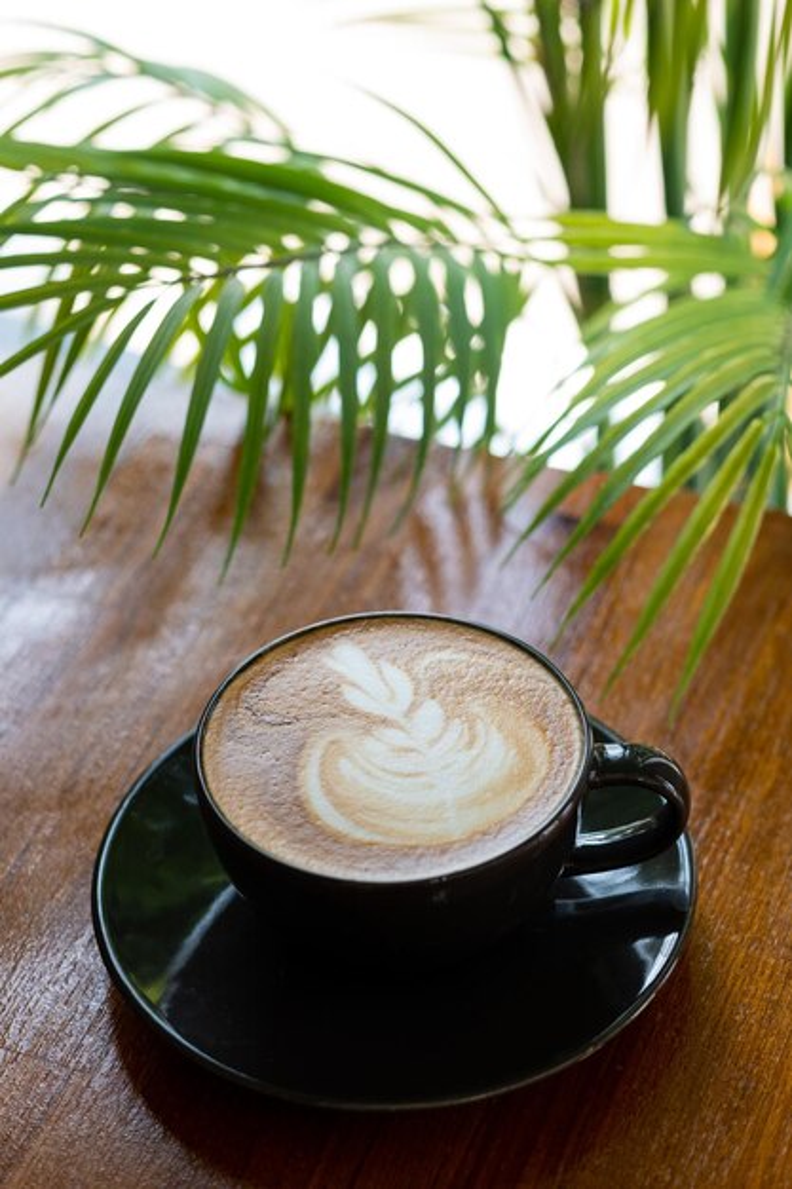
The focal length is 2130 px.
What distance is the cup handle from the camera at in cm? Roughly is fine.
~56 centimetres.
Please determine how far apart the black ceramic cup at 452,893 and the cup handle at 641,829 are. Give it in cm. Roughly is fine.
~7 centimetres.
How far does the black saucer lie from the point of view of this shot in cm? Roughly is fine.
~54 centimetres.
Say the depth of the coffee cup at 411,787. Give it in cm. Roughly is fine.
~54 centimetres.
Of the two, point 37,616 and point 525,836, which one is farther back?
Point 37,616.
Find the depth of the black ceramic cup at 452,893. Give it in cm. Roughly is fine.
~51 centimetres.
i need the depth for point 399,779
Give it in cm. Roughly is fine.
~54 centimetres.
